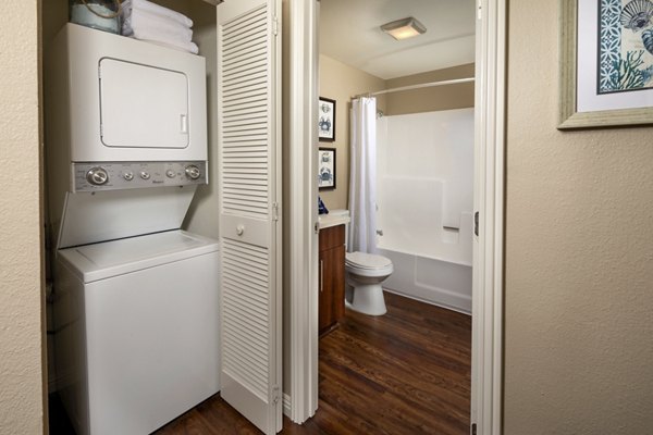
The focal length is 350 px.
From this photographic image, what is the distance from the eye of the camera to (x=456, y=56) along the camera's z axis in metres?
3.38

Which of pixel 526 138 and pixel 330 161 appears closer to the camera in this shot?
pixel 526 138

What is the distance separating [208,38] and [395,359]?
7.65 ft

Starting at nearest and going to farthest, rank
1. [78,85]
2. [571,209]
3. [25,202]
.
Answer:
[25,202] < [571,209] < [78,85]

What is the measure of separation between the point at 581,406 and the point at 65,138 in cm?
208

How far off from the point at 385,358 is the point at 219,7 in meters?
2.33

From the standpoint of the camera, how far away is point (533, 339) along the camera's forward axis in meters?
1.08

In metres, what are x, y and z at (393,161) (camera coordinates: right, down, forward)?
(0.79, -0.66, 4.14)

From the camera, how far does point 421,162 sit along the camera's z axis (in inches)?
153

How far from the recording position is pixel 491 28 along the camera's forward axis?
1.08m

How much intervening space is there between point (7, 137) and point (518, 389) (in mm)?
1510

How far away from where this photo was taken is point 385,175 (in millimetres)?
4188

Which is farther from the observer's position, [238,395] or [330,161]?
[330,161]

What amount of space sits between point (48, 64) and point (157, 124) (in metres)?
0.54

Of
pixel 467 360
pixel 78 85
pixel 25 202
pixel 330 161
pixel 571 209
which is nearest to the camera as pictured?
pixel 25 202

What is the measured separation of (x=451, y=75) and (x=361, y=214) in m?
1.77

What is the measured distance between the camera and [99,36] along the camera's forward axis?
1.48 metres

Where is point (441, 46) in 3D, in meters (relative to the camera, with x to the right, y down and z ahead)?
(1.01, -1.51, 3.10)

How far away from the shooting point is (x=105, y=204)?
1.72 metres

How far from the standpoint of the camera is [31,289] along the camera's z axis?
2.55 ft

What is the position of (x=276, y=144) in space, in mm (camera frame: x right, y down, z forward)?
(-227, -336, 1614)

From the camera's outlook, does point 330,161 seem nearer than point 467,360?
No

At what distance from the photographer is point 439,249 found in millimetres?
3768
